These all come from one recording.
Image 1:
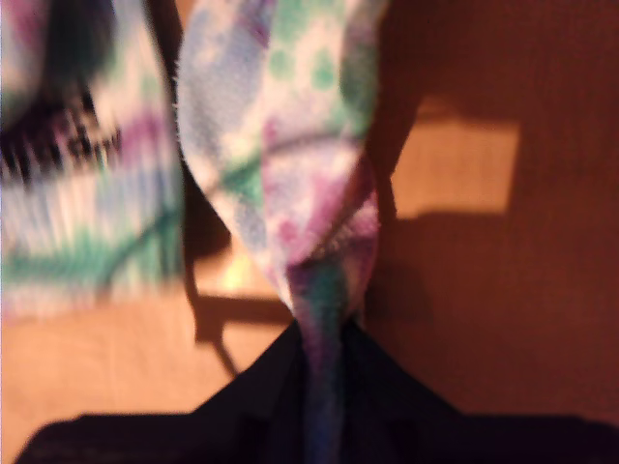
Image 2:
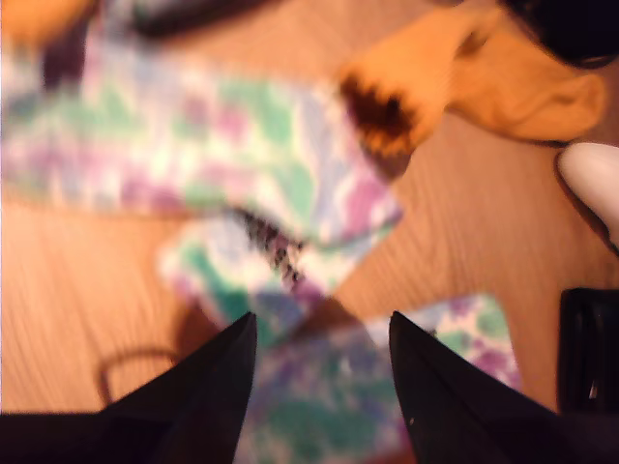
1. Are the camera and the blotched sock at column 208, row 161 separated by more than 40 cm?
Nope
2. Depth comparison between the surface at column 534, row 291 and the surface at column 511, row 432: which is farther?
The surface at column 534, row 291
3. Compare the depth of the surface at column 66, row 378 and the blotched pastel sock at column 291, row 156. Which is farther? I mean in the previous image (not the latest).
The surface at column 66, row 378
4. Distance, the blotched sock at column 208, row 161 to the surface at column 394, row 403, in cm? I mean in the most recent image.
15.1 cm
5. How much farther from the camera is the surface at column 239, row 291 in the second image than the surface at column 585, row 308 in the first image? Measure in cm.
7.3 cm
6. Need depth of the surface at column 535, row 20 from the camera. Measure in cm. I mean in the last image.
30.6 cm
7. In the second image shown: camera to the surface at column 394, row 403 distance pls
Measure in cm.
22.3 cm
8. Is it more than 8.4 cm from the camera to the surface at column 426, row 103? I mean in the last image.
Yep
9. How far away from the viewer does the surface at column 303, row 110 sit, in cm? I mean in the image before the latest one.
10.9 cm
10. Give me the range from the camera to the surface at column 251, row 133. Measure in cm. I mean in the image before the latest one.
11.5 cm
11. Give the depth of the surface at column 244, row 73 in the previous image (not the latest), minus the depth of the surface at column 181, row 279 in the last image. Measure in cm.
-8.2 cm
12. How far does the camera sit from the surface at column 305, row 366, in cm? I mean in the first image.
10.6 cm
